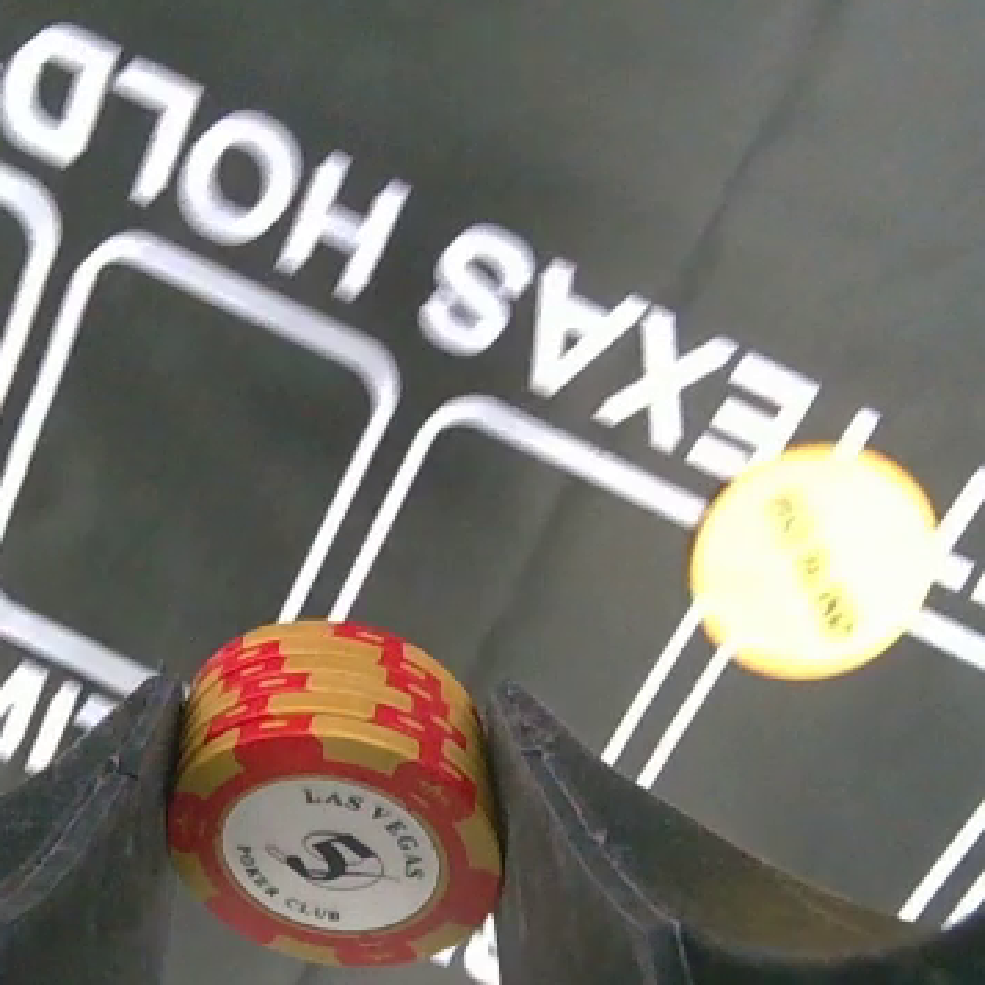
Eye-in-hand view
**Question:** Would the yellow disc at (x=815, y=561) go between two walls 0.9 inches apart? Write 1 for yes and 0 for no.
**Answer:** 0

